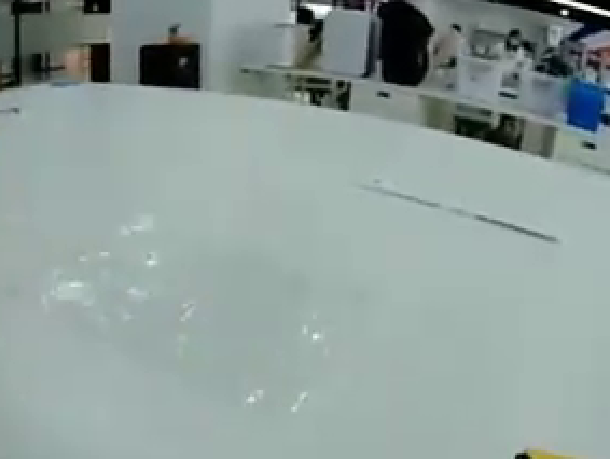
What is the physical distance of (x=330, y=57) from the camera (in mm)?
2488

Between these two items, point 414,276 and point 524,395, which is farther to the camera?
point 414,276

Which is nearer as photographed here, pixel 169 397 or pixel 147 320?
pixel 169 397

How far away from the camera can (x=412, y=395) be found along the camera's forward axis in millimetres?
268

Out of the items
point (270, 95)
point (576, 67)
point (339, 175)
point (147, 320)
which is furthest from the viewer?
point (576, 67)

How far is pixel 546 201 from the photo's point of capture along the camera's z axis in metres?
0.695

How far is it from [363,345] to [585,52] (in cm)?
631.8

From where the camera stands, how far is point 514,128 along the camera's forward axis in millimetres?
4265

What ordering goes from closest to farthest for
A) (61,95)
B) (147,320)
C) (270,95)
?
(147,320) < (61,95) < (270,95)

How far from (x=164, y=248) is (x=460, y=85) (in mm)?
2254

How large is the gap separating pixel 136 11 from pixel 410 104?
1.953 meters

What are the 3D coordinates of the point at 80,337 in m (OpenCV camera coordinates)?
(-0.151, 0.074, 0.277)

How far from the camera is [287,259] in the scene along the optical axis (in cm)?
41.5

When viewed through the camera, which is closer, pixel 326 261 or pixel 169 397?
pixel 169 397

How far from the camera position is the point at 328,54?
2.485m

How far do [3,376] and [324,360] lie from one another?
0.685 ft

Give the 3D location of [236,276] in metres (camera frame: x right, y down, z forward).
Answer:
(-0.058, 0.040, 0.379)

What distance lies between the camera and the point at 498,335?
33.6cm

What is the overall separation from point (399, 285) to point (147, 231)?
25.0 centimetres

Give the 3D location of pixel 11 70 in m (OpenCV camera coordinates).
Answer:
(-3.780, -2.147, 4.818)

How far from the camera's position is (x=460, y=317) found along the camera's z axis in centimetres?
35.5

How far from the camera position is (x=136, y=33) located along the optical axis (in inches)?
110.58

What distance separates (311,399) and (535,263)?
1.098 feet
